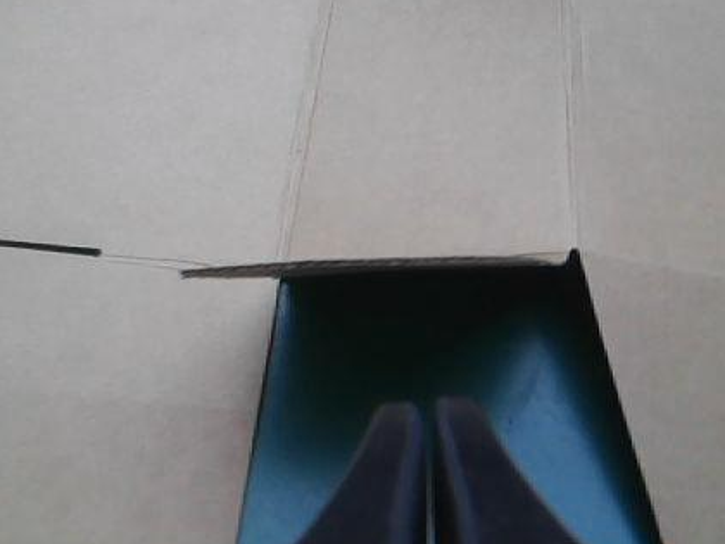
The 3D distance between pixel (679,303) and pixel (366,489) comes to 0.227m.
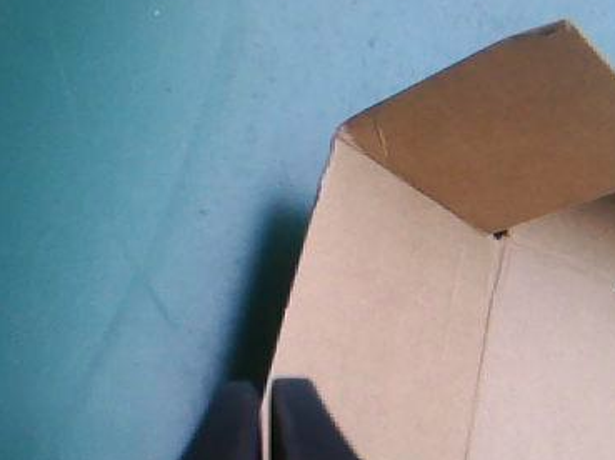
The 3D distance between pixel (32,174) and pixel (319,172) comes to 0.109m.
